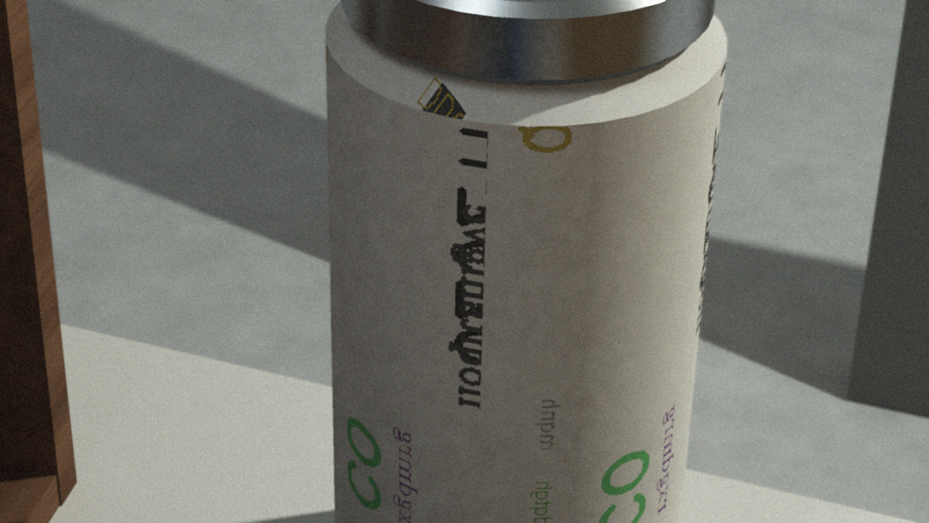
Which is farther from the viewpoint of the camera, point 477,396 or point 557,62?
point 477,396

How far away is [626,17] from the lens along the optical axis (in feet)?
1.06

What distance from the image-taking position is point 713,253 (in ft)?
6.61

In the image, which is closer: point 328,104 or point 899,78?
point 328,104

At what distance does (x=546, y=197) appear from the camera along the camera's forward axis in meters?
0.34

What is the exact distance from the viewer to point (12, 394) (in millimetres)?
436

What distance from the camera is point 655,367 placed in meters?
0.36

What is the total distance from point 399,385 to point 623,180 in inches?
2.35

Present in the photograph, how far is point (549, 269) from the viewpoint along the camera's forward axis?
34.2 centimetres

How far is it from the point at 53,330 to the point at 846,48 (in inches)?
82.19

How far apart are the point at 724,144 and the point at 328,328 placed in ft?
1.85

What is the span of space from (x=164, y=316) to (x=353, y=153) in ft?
5.16

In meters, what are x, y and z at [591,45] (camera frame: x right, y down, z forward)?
(0.021, -0.035, 0.324)

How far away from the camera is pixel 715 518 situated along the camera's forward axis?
451mm

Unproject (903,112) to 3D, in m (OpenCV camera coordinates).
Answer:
(0.362, -0.123, 1.641)

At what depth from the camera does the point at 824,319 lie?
6.285ft

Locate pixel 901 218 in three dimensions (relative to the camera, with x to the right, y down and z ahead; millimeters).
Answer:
(371, -37, 1690)

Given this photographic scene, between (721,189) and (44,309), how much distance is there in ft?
5.71

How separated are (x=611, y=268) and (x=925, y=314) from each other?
1.43 metres

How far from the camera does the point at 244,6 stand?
2.49 m

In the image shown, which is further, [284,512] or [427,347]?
[284,512]

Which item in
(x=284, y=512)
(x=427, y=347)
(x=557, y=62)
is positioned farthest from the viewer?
(x=284, y=512)

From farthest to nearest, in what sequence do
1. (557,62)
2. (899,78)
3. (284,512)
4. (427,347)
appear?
(899,78) > (284,512) > (427,347) > (557,62)
